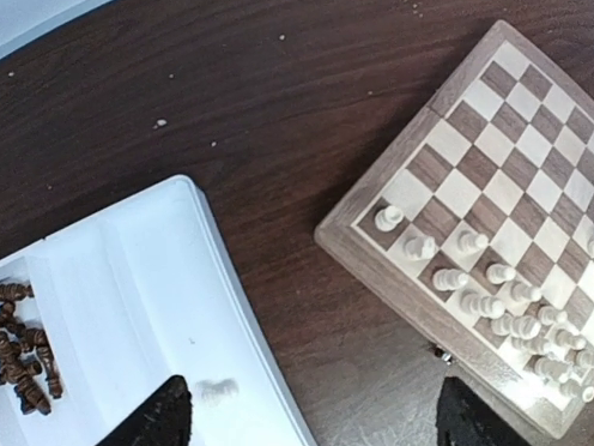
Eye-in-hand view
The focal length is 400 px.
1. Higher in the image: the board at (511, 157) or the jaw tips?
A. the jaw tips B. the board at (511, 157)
B
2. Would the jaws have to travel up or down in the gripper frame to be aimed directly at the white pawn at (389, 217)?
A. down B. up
A
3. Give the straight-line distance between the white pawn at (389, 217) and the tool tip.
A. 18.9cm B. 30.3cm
A
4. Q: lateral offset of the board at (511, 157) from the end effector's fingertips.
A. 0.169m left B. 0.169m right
B
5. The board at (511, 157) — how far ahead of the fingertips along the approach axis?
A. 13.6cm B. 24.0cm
B
